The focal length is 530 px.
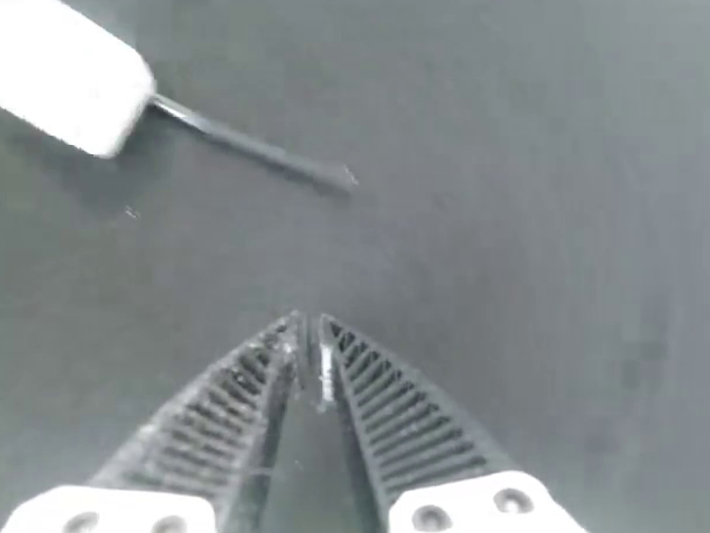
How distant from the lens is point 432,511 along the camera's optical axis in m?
0.076

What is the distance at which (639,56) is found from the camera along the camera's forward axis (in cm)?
24.9

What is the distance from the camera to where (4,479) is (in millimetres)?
135

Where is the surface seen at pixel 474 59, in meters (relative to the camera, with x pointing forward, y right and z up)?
(0.213, 0.048, 0.083)

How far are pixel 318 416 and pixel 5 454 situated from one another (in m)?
0.084

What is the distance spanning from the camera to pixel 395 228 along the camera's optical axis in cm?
18.8

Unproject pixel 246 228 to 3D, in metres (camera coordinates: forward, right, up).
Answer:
(0.168, -0.034, 0.012)

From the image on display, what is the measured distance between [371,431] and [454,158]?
0.443 ft

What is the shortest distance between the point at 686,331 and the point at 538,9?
15.3 centimetres

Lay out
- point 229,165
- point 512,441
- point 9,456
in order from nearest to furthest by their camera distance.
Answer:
point 9,456 < point 229,165 < point 512,441

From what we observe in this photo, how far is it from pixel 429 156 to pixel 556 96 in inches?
2.81

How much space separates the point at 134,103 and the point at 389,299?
0.099 meters

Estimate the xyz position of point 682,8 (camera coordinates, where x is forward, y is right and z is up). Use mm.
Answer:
(266, 165, 130)

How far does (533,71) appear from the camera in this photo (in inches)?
8.80

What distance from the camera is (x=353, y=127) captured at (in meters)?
0.188

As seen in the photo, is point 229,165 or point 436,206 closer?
point 229,165

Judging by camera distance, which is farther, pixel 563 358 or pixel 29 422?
pixel 563 358

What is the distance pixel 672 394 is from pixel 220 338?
18.7cm

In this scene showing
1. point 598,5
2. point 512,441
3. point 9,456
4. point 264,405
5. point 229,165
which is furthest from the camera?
point 598,5

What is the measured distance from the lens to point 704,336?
0.774 ft

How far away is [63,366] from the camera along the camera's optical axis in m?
0.144

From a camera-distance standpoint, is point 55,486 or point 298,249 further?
point 298,249

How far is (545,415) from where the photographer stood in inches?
7.83
